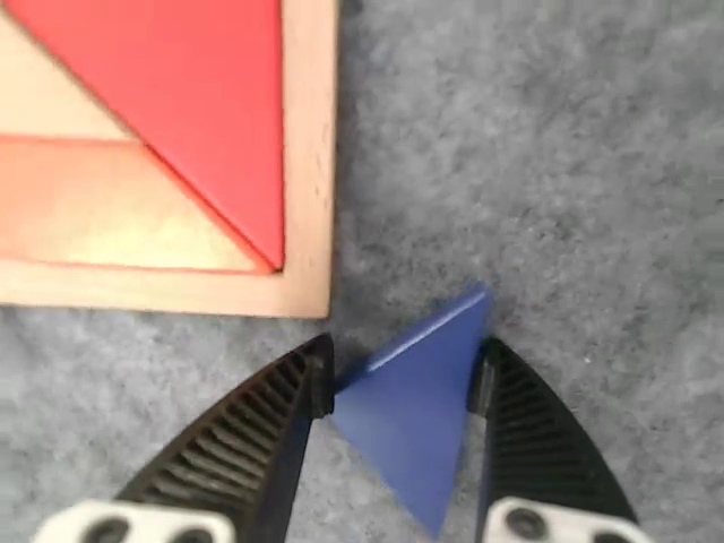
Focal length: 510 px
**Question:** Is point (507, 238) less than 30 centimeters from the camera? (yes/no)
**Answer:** yes

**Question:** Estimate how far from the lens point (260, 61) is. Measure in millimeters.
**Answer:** 95 millimeters

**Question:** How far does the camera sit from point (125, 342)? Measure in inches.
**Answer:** 4.9 inches

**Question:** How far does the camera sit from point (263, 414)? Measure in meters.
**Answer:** 0.098 meters

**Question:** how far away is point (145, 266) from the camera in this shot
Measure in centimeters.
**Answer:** 10.9 centimeters

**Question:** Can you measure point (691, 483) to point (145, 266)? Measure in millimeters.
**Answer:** 145 millimeters

